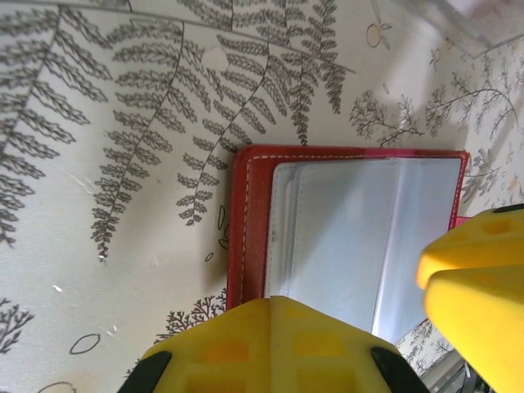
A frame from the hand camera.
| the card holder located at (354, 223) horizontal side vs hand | right |
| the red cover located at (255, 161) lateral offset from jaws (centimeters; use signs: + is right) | -0.4 |
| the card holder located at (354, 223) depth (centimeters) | 12.1 |
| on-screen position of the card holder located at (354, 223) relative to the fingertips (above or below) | above |
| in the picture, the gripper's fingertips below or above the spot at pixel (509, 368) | above |
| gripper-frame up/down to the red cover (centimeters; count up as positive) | +4.3 |
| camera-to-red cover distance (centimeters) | 8.7 |
